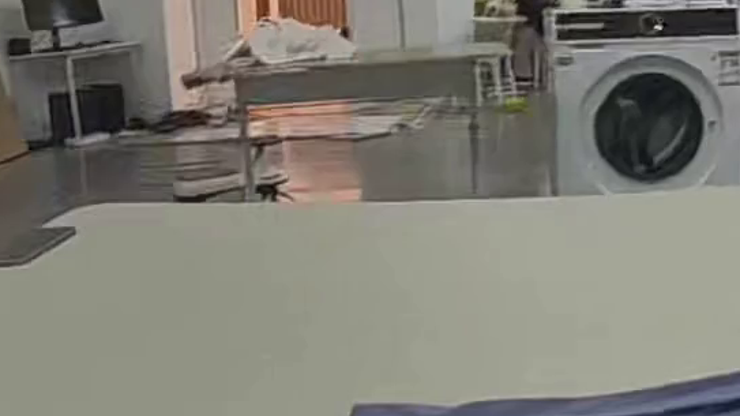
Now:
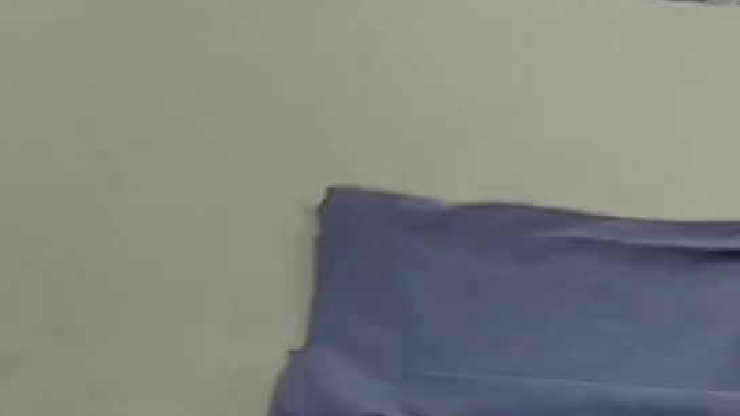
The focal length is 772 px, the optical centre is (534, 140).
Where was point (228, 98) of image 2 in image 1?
[237, 368]
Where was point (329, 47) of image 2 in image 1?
[322, 303]
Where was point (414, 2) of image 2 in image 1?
[397, 242]
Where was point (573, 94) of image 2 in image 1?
[544, 314]
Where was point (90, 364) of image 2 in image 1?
out of view
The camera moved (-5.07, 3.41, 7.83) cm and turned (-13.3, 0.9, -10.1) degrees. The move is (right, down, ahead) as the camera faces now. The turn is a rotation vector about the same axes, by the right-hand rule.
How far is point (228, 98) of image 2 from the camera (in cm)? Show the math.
Same point in image 1: (237, 368)
Lens distortion: too large to triangulate
Depth by eye ~ 57.0 cm
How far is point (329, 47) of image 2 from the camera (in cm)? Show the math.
Same point in image 1: (322, 303)
Lens distortion: too large to triangulate
Depth by eye ~ 71.4 cm
